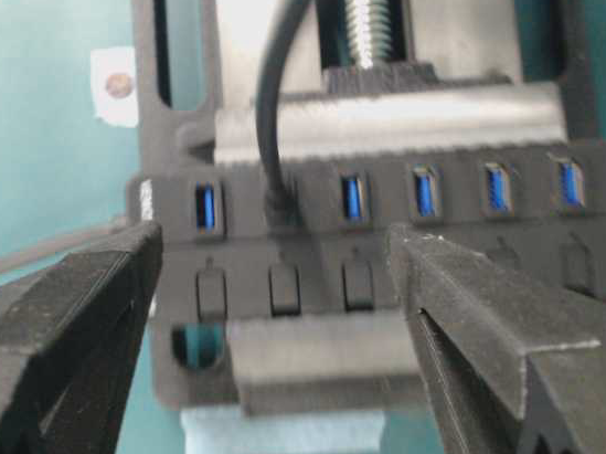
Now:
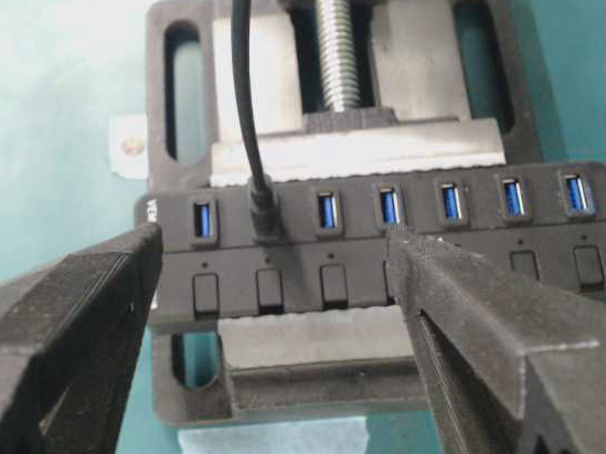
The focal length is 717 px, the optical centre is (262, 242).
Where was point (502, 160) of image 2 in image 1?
[560, 136]
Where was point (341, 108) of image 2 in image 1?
[369, 62]
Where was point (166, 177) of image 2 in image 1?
[159, 127]
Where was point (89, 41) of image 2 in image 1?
out of view
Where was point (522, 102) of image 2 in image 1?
[575, 39]
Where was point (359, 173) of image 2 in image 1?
[390, 150]
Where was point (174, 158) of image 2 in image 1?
[169, 103]
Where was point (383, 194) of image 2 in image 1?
[418, 178]
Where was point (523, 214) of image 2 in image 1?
[580, 203]
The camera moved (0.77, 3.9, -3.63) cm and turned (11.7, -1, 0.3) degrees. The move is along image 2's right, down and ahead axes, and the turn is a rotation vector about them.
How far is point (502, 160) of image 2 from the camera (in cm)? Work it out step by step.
In image 1: (560, 136)
Lens distortion: small
Corrected for the turn = (560, 136) rotated by (-11.7, 1, -0.3) degrees = (572, 281)
Parallax in y = 281 - 160 = 121 px
Pixels from centre = 281 - 242 = 39 px
Depth = (focal length · move down - pixels from centre · move ahead) / parallax = (717 · 3.9 - 39 · (-3.63)) / 121 = (2796.3 - (-141.57)) / 121 = 2937.87 / 121 = 24.3 cm
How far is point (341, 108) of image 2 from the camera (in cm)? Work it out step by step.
In image 1: (369, 62)
Lens distortion: small
Corrected for the turn = (369, 62) rotated by (-11.7, 1, -0.3) degrees = (378, 211)
Parallax in y = 211 - 108 = 103 px
Pixels from centre = 211 - 242 = -31 px
Depth = (focal length · move down - pixels from centre · move ahead) / parallax = (717 · 3.9 - (-31) · (-3.63)) / 103 = (2796.3 - 112.53) / 103 = 2683.77 / 103 = 26.1 cm
